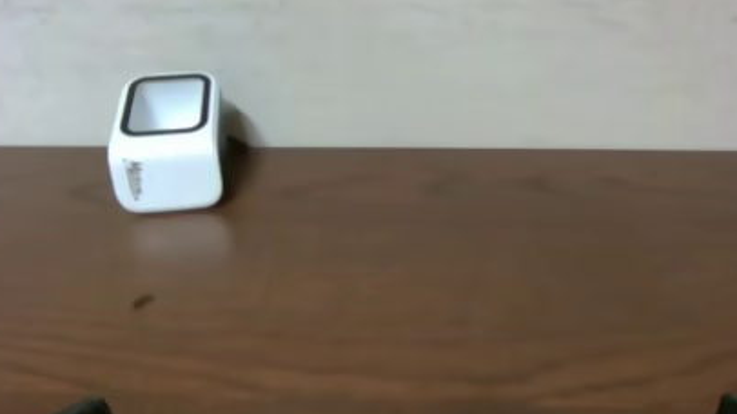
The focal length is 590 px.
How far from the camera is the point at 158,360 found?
354mm

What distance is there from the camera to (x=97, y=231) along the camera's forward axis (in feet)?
1.61

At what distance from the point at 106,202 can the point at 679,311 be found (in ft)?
1.55

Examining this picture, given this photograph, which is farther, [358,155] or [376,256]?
[358,155]

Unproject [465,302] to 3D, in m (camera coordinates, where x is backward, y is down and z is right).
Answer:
(-0.388, 0.064, 0.065)

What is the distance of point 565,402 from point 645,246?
0.605ft

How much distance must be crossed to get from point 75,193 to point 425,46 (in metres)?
0.35

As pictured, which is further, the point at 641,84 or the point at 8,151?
the point at 8,151

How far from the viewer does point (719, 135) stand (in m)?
0.58

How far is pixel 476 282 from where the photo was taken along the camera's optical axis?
40.6cm

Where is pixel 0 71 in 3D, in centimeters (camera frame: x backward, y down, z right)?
(-63.1, -13.8, -37.6)

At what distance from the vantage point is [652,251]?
1.408ft

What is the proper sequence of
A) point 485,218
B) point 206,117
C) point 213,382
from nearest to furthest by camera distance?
1. point 213,382
2. point 485,218
3. point 206,117

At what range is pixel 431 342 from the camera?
1.164 ft

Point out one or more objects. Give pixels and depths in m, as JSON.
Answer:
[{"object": "scanner", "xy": [167, 142], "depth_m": 0.493}]

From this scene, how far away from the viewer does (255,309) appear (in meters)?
0.39

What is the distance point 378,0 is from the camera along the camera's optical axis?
55.6 centimetres

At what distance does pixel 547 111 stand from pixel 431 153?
12.4cm
